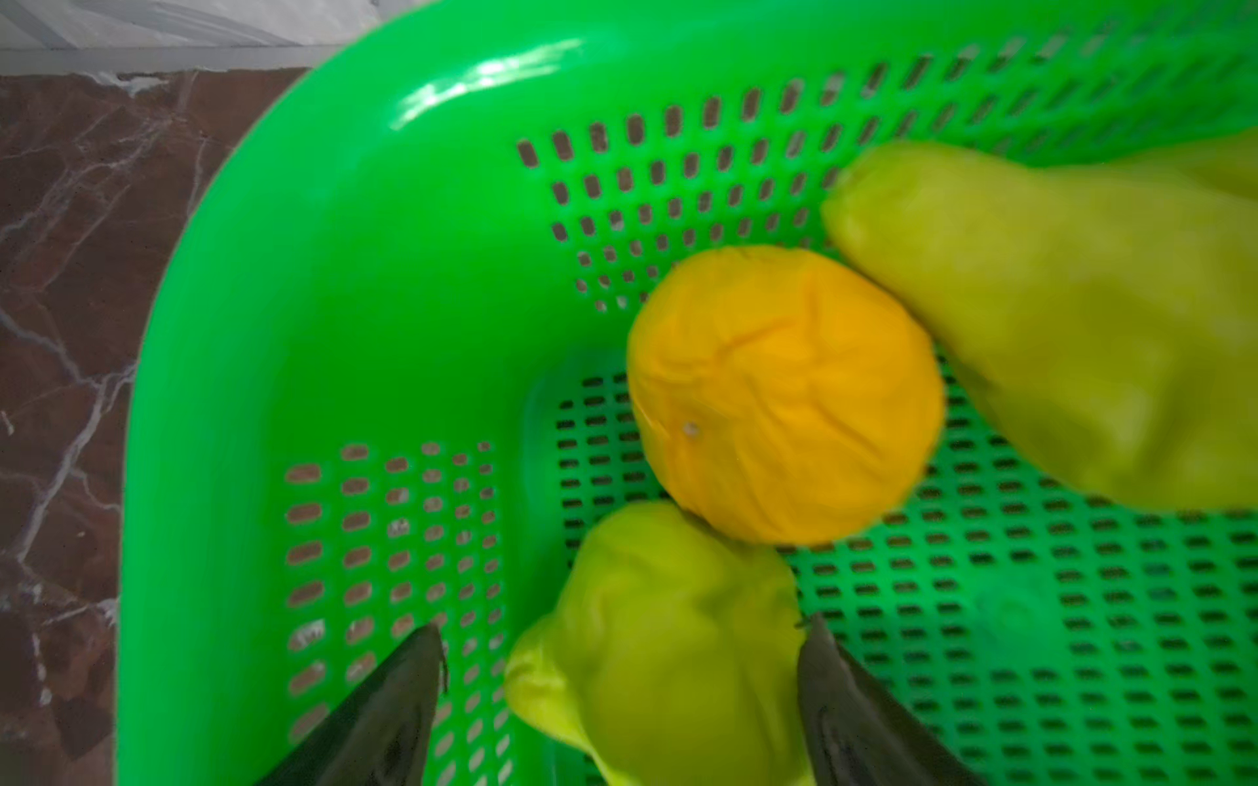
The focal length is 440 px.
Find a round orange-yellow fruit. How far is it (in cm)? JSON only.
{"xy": [783, 395], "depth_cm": 8.7}
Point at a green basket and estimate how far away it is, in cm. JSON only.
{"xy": [327, 286], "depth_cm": 8.8}
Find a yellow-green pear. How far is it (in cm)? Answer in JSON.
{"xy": [669, 646], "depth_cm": 8.5}
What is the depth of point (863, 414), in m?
0.085
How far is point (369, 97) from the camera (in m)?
0.077
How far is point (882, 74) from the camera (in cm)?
8.1
